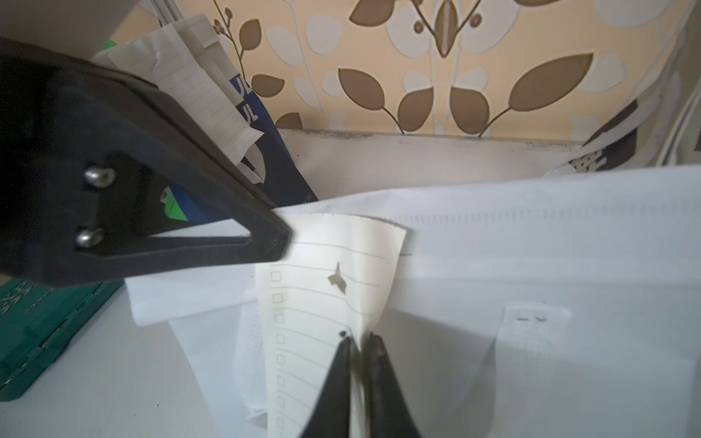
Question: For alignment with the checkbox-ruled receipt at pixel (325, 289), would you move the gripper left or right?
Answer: Left

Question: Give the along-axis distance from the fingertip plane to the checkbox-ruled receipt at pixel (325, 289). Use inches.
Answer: 1.0 inches

